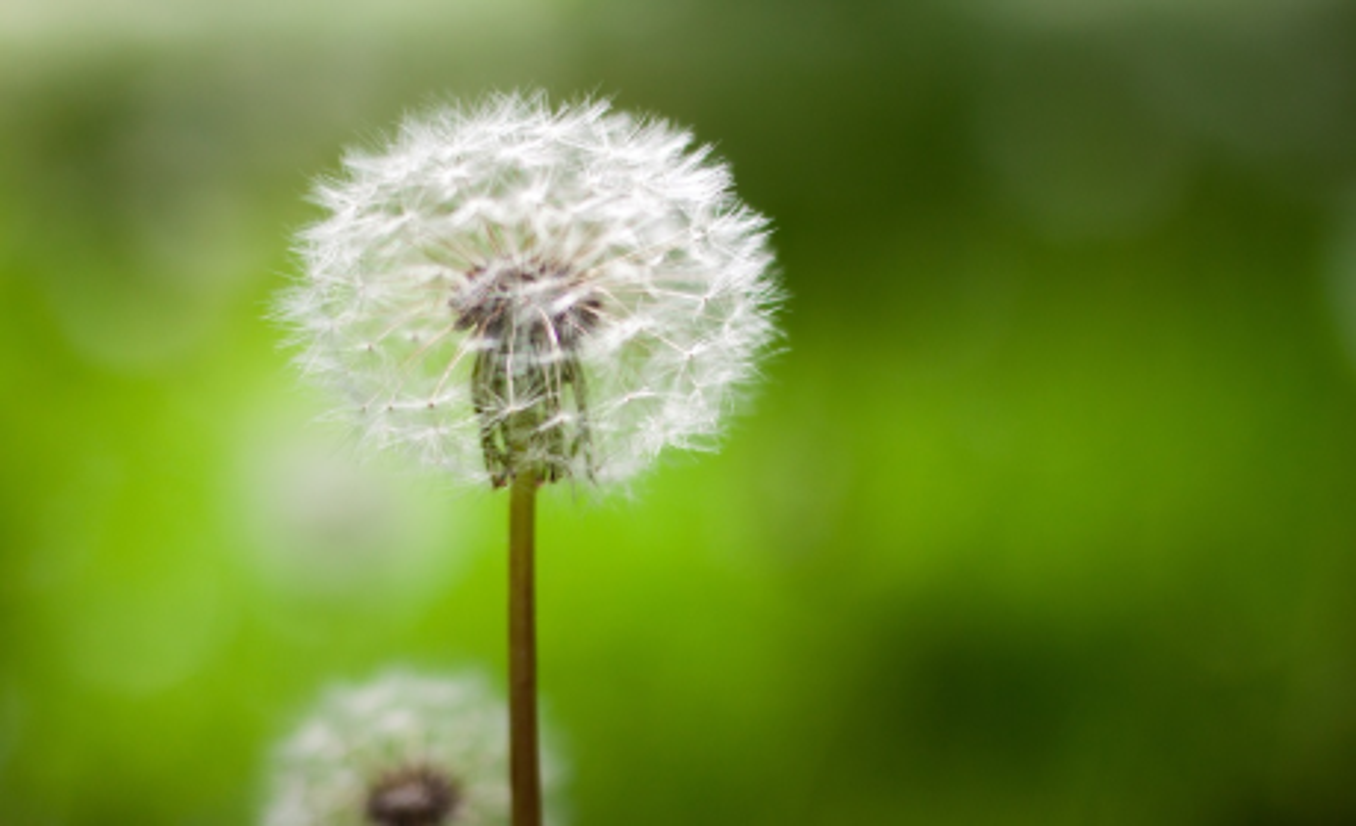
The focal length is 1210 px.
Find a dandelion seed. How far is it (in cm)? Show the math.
Position in the image: (535, 290)
Edges: (293, 290), (776, 296)
Size in the image = √((776 - 293)² + (296 - 290)²) = 483 px
Real size ≈ 4.4 cm
Distance = focal length · real size / size in the image = 1210 · 4.4 / 483 = 11.0 cm
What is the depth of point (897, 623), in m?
0.149
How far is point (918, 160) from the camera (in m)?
0.151
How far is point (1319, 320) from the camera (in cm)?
14.5
